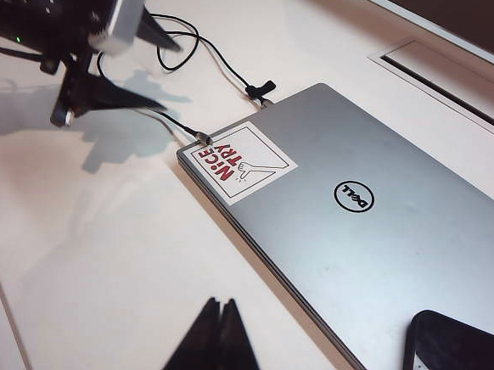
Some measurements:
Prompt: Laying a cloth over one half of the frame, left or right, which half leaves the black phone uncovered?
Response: left

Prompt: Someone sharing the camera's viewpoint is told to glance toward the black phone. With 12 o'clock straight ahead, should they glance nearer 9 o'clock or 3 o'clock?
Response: 3 o'clock

